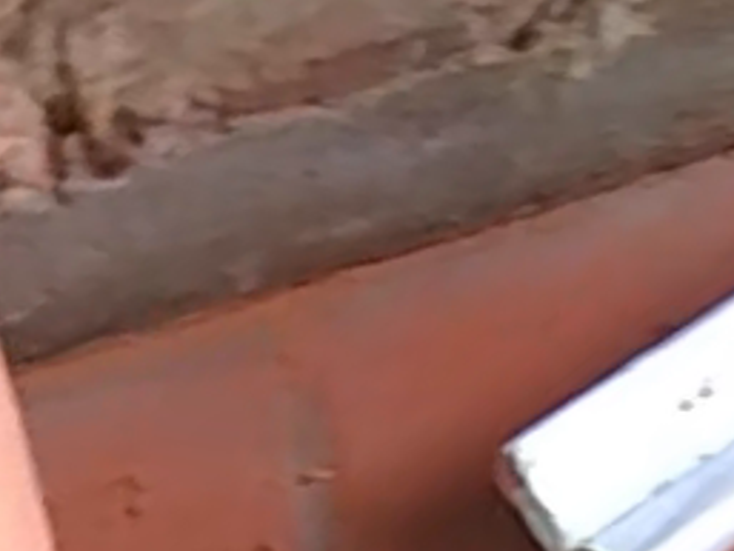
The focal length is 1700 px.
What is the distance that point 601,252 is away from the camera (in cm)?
62.2

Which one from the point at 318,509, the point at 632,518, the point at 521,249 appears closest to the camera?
the point at 632,518

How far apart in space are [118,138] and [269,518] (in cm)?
13.1

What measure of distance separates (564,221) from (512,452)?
0.145 metres

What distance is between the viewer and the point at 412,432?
22.67 inches

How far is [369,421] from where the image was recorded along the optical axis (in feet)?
1.900

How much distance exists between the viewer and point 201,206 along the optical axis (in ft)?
1.895

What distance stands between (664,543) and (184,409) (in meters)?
0.181

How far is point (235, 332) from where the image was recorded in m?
0.602

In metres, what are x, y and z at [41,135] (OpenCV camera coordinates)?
(-0.106, -0.046, 0.568)

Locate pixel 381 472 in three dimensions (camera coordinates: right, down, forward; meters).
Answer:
(0.005, 0.065, 0.562)

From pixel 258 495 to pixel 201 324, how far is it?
7.5 cm

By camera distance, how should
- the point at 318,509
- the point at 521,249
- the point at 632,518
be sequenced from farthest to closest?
the point at 521,249 > the point at 318,509 > the point at 632,518

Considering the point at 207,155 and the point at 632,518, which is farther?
the point at 207,155

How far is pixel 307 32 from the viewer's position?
0.564 metres

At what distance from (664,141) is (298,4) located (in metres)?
0.146

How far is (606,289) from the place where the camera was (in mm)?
617

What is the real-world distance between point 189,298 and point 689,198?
18.9 centimetres

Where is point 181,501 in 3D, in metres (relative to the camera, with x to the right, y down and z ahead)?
(-0.059, 0.073, 0.559)

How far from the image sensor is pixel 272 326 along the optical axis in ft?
1.972

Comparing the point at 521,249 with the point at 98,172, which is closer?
the point at 98,172

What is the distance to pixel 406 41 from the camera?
1.843 ft

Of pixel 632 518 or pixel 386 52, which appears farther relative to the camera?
pixel 386 52
